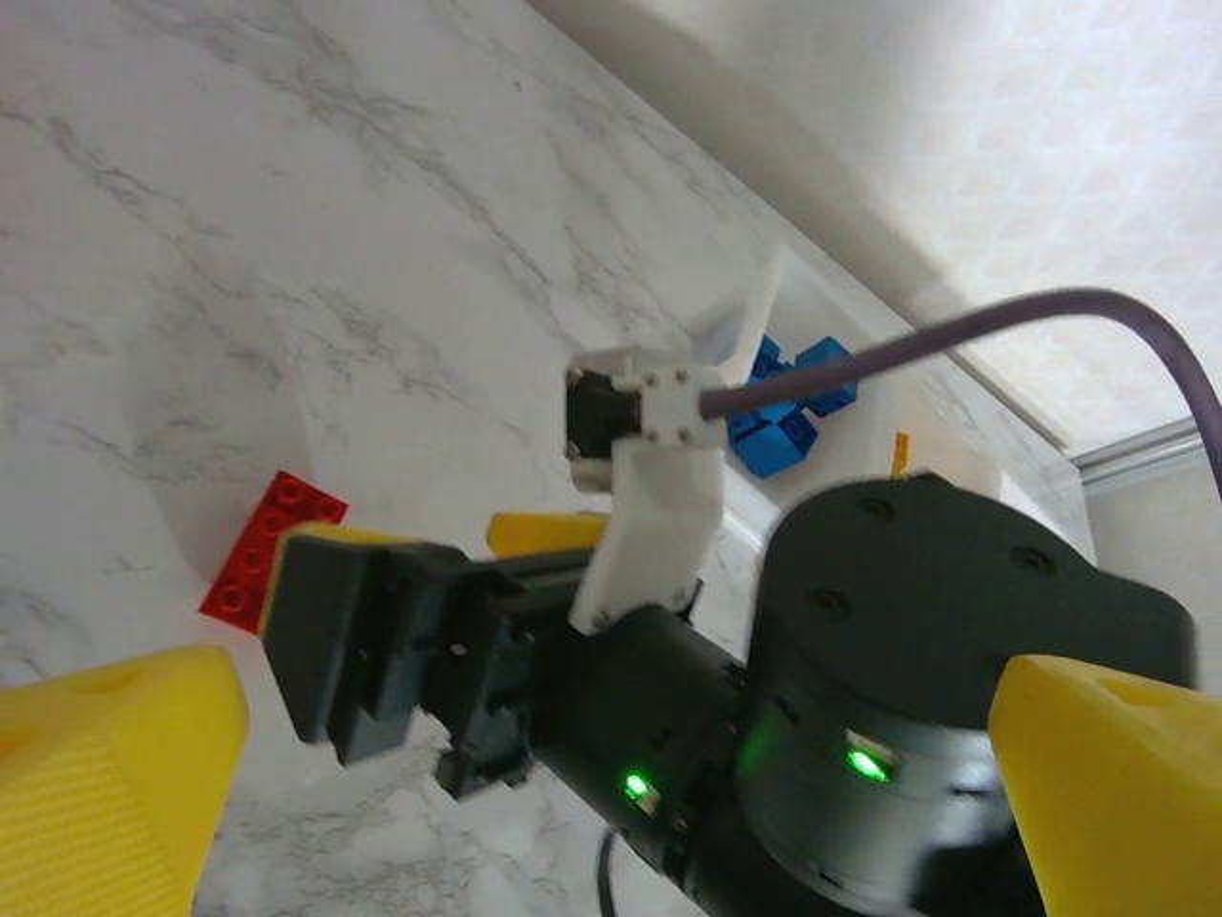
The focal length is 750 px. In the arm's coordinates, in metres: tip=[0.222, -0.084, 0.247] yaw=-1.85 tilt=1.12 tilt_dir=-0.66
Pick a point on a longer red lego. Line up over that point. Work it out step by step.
Longer red lego: pixel (291, 501)
Where the gripper would land: (207, 772)
Error right in the image: about 0.003 m
Error up in the image: about 0.099 m
Image right, in the arm's axes = (cos(yaw), sin(yaw)) = (cos(-1.85), sin(-1.85)) = (-0.276, -0.961)
Image up, in the arm's axes = (-sin(yaw), cos(yaw)) = (0.961, -0.276)
Move = error right * image right + error up * image up = 0.003 * (-0.276, -0.961) + 0.099 * (0.961, -0.276) = (0.094, -0.030) m
Goal = tip + move = (0.222, -0.084) + (0.094, -0.030) = (0.316, -0.114) m
Distance to move = sqrt(0.094^2 + (-0.030)^2) = 0.099 m
Lined up already (within 0.02 m)? 0.099 >= 0.02, so no
